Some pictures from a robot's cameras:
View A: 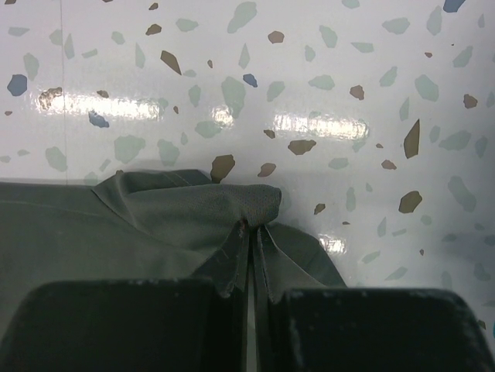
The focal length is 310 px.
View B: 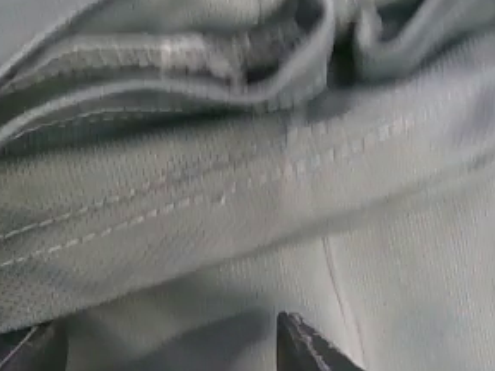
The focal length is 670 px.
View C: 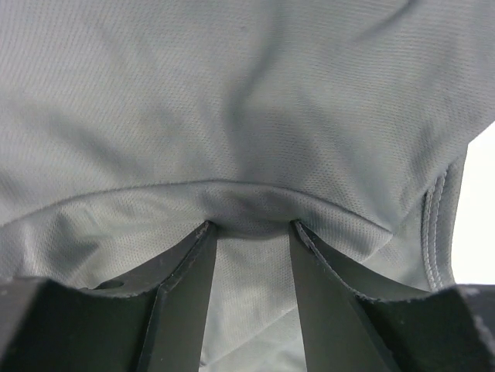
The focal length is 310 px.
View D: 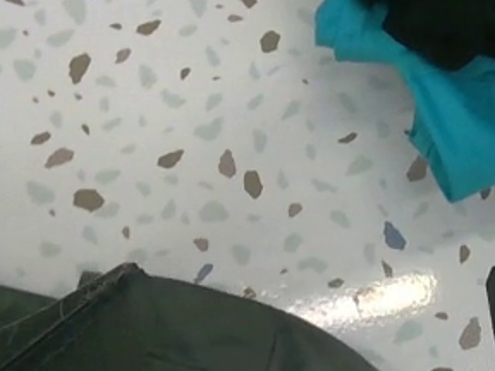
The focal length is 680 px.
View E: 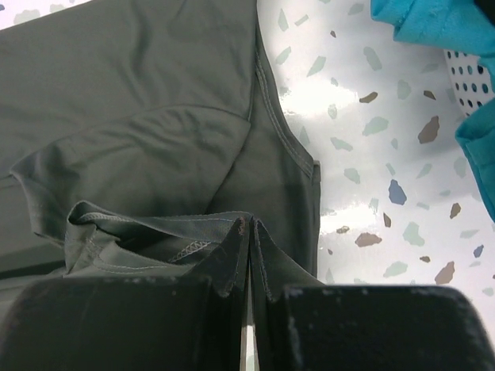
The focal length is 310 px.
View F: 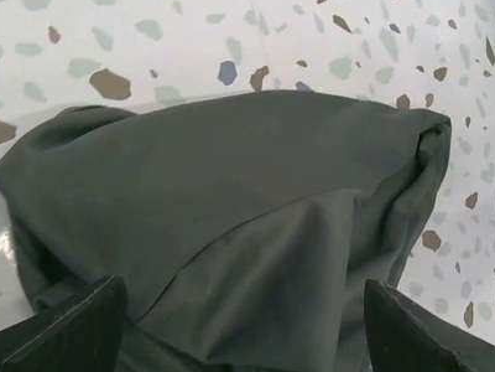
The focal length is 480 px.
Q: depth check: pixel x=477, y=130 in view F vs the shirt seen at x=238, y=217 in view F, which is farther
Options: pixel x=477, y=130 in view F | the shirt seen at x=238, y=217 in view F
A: pixel x=477, y=130 in view F
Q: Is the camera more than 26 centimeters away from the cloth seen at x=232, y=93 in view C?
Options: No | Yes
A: No
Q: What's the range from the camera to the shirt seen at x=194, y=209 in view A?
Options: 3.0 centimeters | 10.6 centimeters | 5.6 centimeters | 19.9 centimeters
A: 19.9 centimeters
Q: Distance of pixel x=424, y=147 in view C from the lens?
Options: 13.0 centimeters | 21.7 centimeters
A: 13.0 centimeters
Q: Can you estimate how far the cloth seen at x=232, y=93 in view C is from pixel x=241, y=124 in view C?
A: 1.3 centimeters.
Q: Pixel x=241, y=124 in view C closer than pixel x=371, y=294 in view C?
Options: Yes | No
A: No
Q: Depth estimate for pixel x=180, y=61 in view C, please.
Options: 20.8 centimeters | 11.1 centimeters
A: 11.1 centimeters
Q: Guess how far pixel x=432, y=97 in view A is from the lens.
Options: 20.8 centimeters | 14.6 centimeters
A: 20.8 centimeters
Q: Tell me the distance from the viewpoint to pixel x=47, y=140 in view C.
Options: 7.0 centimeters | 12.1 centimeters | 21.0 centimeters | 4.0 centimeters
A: 12.1 centimeters
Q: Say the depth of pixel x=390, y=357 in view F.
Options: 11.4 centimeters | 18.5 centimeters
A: 11.4 centimeters
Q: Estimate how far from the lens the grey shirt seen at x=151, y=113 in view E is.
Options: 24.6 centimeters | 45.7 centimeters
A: 24.6 centimeters
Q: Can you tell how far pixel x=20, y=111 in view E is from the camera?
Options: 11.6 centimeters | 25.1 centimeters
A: 25.1 centimeters
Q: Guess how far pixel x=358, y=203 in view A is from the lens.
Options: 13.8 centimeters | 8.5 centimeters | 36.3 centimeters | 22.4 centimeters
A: 22.4 centimeters
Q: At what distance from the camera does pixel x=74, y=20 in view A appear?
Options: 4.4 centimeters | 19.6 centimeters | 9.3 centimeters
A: 19.6 centimeters
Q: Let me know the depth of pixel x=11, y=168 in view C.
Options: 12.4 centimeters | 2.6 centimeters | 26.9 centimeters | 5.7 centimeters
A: 12.4 centimeters
